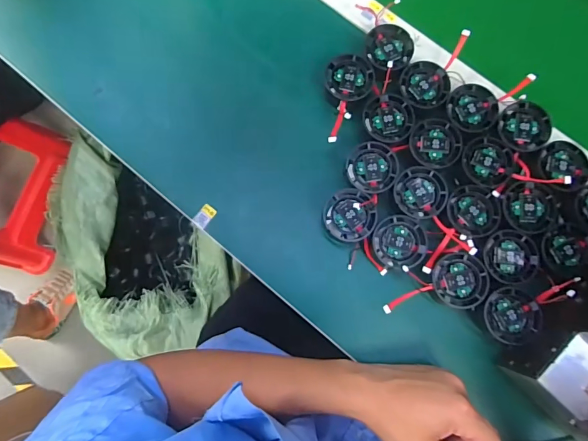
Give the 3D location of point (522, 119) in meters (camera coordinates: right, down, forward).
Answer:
(0.238, -0.105, 0.410)

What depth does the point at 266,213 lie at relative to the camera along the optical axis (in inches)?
17.87

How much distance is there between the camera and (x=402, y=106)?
411 mm

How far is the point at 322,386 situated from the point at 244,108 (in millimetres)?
312

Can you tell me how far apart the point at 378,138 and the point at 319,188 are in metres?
0.08

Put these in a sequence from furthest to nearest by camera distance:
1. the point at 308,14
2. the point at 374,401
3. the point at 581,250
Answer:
the point at 308,14 → the point at 581,250 → the point at 374,401

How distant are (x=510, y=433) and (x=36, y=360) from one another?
45.51 inches

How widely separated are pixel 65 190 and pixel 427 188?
2.614ft

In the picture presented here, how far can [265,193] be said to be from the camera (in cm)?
45.4

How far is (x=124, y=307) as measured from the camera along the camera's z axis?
0.87 m

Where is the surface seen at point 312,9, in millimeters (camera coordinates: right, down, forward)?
(22, -251, 469)

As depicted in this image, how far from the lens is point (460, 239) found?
390 millimetres

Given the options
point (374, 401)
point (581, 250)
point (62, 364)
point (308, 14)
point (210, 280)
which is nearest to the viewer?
point (374, 401)

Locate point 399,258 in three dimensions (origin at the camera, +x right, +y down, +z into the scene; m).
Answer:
(0.104, 0.037, 0.389)

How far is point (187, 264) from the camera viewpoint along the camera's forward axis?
0.88 m

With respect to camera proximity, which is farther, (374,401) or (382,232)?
(382,232)

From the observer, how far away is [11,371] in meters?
1.16

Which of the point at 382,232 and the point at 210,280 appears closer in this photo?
the point at 382,232

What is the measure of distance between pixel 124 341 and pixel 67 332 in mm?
378

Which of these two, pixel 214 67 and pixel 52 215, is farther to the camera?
pixel 52 215

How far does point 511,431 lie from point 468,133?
0.995 ft

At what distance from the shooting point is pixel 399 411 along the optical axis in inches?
13.33

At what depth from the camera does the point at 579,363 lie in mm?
325
